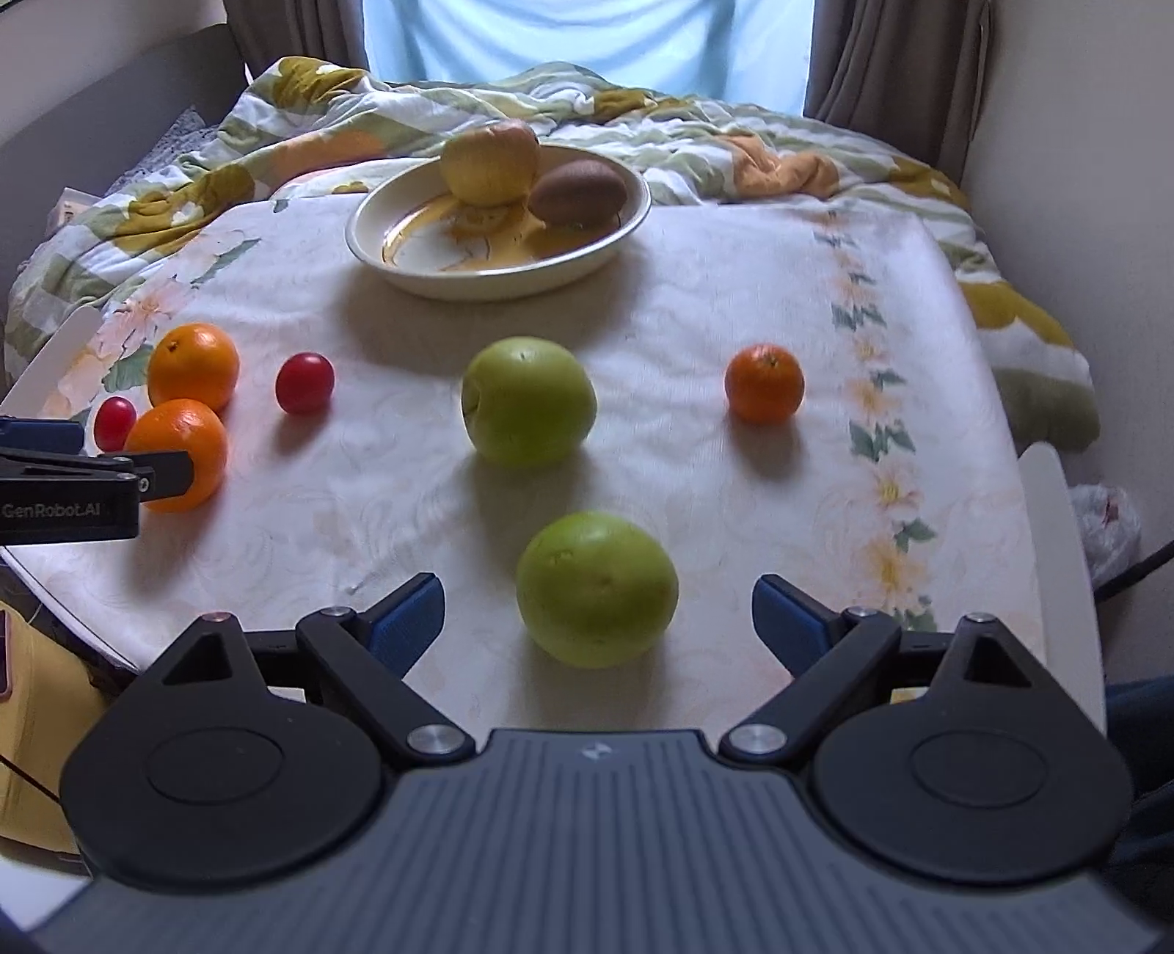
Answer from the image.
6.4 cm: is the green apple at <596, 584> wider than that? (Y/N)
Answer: N.
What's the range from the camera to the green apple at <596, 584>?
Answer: ~15.5 cm.
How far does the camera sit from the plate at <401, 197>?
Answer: ~35.7 cm.
